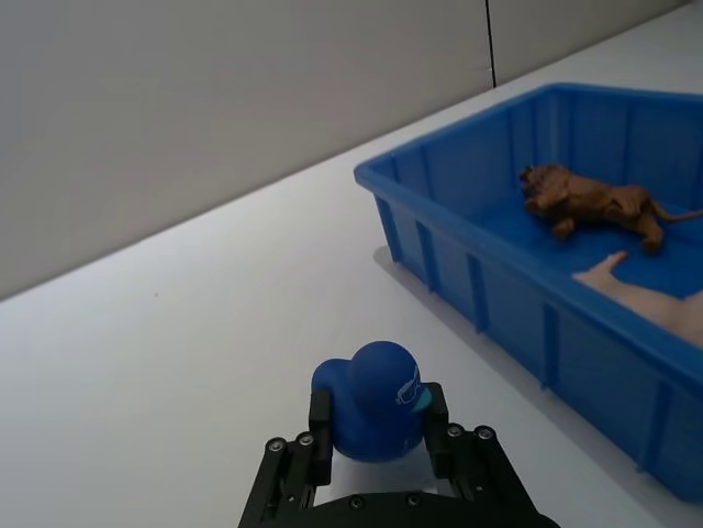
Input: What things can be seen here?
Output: A rubber duck, black gripper fingers, a plastic bin, a toy lion and a pale pinkish toy are in view on or above a white table.
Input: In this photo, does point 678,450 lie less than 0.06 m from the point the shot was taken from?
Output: No.
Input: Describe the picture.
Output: A black gripper holds a blue rubber duck over a white surface, next to a blue plastic bin with a brown toy lion and a pale pinkish figure inside.
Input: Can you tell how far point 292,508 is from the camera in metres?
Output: 0.123 m.
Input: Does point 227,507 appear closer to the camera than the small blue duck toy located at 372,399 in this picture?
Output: No.
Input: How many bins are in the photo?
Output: Just one
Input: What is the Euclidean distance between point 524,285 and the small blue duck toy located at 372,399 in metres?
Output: 0.067 m.
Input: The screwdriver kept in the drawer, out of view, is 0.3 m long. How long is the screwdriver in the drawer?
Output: 0.3 m
